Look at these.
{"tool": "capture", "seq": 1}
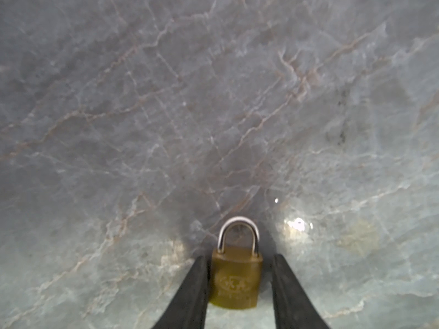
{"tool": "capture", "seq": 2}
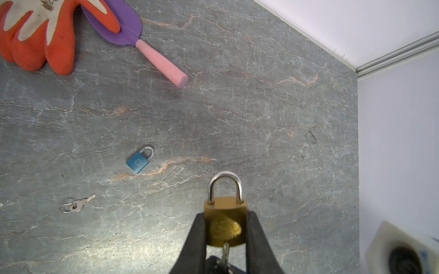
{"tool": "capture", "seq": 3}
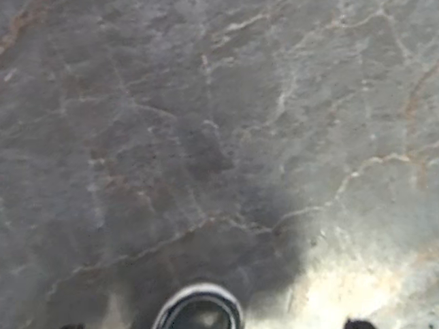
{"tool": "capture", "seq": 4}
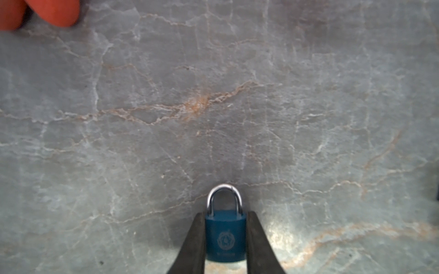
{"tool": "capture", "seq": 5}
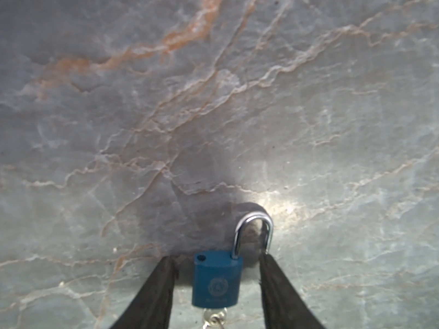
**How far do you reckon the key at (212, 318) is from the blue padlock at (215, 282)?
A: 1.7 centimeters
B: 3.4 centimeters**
B: 3.4 centimeters

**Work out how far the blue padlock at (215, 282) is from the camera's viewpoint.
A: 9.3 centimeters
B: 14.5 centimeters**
A: 9.3 centimeters

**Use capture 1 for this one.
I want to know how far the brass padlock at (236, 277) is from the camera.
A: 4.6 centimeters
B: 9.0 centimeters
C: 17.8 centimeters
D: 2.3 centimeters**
B: 9.0 centimeters

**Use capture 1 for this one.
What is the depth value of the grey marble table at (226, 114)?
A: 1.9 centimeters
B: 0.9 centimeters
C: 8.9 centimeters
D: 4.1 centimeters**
C: 8.9 centimeters

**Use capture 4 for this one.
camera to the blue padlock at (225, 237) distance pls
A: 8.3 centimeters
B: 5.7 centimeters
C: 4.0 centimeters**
A: 8.3 centimeters

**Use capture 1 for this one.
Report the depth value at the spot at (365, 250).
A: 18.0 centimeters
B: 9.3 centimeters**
B: 9.3 centimeters

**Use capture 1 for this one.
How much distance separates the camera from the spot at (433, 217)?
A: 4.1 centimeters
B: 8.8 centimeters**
B: 8.8 centimeters

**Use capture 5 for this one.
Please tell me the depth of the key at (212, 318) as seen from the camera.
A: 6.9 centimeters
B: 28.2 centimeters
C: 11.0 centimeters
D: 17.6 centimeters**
C: 11.0 centimeters

